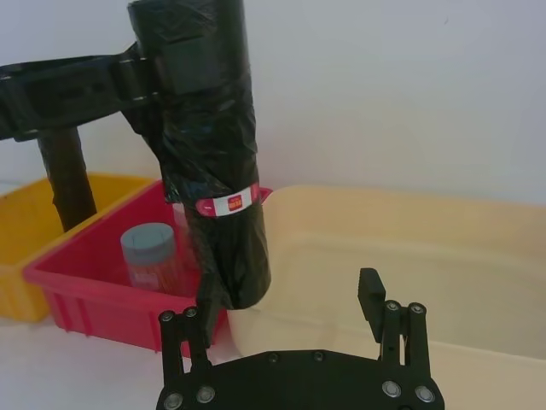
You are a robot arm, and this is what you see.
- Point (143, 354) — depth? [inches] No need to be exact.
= 12
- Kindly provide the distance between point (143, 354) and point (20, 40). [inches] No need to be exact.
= 21
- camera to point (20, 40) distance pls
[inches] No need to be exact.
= 21
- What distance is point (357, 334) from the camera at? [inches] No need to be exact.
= 9
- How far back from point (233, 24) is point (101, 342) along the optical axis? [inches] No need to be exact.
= 7
